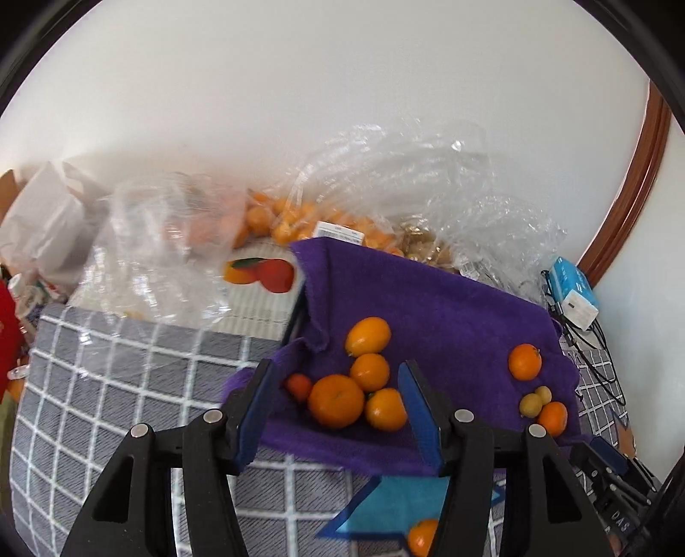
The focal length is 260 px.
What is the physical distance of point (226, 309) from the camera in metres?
0.189

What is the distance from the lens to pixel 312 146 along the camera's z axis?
0.315 m

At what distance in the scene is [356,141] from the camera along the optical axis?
10.50 inches

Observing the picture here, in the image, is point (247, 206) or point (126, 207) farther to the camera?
point (247, 206)

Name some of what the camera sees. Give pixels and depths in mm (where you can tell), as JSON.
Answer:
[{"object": "loose orange", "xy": [422, 538]}, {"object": "purple towel", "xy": [428, 300], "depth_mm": 290}]

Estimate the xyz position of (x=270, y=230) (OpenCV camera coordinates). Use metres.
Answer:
(-0.085, -0.083, 0.315)

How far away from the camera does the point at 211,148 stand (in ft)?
0.990

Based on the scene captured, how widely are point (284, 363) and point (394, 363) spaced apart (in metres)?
0.103

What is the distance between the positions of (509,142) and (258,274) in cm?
41.4

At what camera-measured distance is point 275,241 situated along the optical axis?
314 mm

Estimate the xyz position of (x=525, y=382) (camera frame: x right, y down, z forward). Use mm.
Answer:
(216, 98, 237)

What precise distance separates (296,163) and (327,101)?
0.099 meters

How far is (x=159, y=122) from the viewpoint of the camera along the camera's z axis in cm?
25.7

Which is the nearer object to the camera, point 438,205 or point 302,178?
point 302,178

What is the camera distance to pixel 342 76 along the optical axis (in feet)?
0.806

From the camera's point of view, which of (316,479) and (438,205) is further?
(438,205)

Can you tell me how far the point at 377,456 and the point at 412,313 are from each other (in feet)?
0.543

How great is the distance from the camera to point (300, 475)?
0.155 meters
